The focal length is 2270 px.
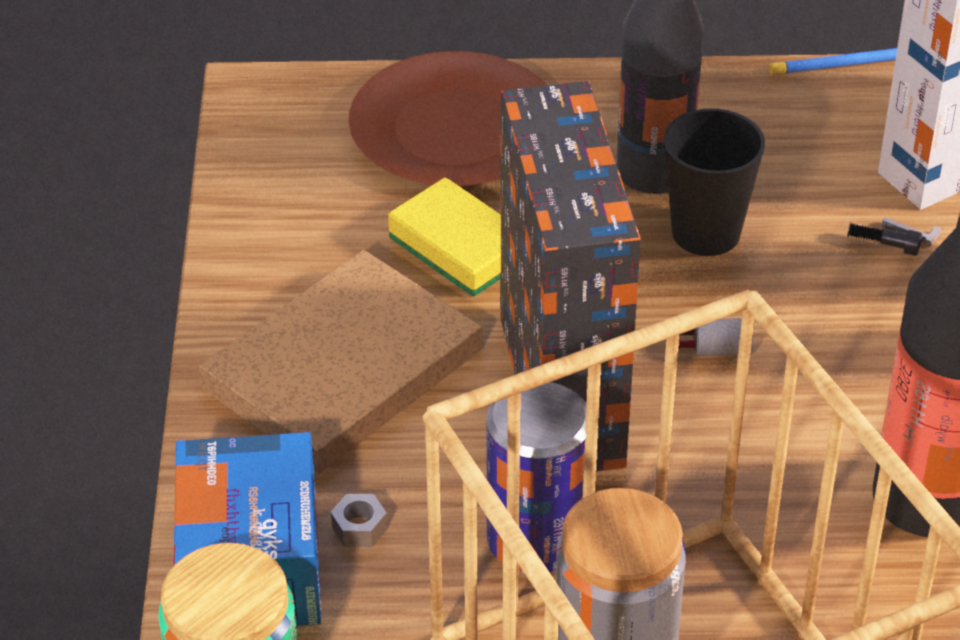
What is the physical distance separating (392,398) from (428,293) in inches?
4.08

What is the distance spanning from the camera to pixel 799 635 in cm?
144.8

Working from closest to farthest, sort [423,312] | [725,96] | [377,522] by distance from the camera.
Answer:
[377,522], [423,312], [725,96]

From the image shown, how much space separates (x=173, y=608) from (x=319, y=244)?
1.456 ft

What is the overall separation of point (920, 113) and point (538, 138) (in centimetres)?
36.6

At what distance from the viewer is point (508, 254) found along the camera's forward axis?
1.57m

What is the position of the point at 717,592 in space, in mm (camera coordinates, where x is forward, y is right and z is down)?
(1475, 155, 177)

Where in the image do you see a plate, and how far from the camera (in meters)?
(437, 116), 1.818 meters

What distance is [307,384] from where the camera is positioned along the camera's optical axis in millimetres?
1577

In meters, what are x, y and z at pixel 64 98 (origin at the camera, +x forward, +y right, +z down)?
(3.285, -0.603, -0.321)

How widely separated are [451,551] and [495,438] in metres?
0.12

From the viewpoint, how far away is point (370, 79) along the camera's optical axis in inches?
72.29

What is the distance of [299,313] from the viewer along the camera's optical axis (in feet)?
5.34

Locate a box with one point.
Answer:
(253, 505)

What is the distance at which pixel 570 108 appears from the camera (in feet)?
4.90

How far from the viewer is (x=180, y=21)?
3.42 metres

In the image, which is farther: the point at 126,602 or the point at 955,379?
the point at 126,602

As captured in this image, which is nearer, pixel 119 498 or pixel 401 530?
pixel 401 530

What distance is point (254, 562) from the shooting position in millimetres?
1365
